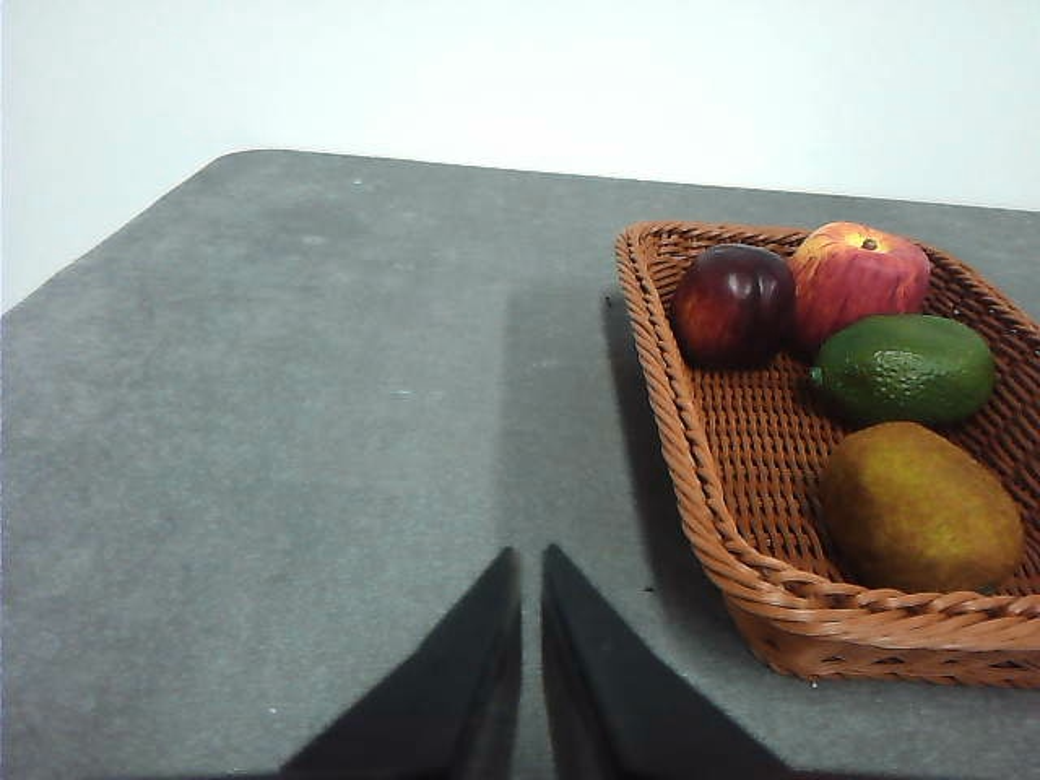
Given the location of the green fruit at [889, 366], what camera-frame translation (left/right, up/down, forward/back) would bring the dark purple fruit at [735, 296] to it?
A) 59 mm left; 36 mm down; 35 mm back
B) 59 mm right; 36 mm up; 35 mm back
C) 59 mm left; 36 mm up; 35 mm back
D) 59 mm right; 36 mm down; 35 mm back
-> D
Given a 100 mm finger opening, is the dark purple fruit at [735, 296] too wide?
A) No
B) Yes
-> A
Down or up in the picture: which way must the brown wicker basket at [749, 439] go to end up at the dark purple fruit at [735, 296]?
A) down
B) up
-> B
